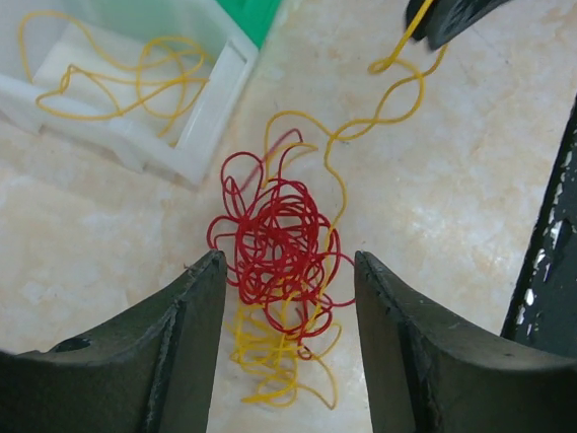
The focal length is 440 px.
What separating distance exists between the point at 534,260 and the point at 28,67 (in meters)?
0.425

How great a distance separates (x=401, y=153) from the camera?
35.7cm

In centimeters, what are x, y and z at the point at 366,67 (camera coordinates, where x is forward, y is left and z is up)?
(37.7, -6.8, 12.9)

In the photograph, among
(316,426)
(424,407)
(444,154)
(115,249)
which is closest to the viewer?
(424,407)

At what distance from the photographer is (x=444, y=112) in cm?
36.9

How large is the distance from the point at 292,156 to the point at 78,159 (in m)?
0.168

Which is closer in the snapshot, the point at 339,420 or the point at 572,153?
the point at 339,420

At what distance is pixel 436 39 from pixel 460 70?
10.62 inches

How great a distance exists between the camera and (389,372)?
9.5cm

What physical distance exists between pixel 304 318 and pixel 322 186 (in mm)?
103

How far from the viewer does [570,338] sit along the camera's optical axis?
321 mm

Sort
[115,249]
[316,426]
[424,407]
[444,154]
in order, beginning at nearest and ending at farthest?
[424,407] → [316,426] → [115,249] → [444,154]

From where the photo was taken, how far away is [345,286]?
326mm

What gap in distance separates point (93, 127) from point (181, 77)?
0.373 feet

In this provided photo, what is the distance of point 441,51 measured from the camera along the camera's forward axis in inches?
15.13

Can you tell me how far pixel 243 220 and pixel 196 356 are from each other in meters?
0.226

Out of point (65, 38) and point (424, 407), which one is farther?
point (65, 38)

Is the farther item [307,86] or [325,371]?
[307,86]

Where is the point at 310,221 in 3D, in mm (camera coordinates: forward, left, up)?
(323, -16, -4)

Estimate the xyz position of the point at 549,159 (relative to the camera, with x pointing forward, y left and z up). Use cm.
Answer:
(36.2, -21.8, 4.8)

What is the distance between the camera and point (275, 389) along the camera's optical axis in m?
0.304

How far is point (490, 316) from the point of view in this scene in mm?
325

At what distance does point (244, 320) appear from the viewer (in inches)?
12.40
